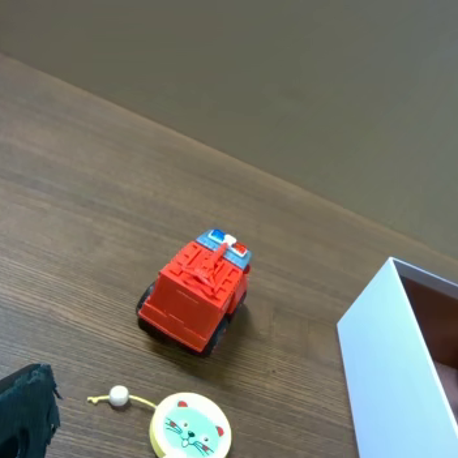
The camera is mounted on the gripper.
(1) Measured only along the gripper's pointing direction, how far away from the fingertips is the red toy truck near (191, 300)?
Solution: 15.3 centimetres
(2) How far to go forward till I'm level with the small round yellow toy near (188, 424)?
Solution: 10.9 centimetres
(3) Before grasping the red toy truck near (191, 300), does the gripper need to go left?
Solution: yes
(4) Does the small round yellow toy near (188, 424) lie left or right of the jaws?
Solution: left
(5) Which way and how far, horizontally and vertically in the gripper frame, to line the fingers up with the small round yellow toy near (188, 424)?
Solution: left 4.3 centimetres / down 14.4 centimetres
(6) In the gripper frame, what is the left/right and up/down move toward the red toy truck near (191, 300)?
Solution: left 4.4 centimetres / down 8.4 centimetres
